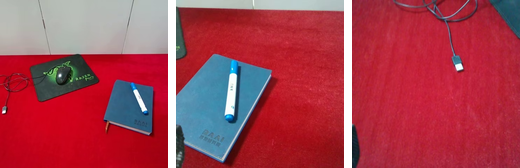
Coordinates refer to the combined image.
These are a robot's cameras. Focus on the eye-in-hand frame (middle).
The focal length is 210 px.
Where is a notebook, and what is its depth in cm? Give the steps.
Position in the image: (202, 105)
Edges: (187, 145), (233, 60)
Apparent size = sqrt((233 - 187)^2 + (145 - 60)^2) = 97 px
Real size: about 19.9 cm
Depth = focal length * real size / apparent size = 210 * 19.9 / 97 = 43.1 cm
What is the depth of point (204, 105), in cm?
41.1
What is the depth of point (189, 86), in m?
0.44
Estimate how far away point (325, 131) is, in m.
0.39
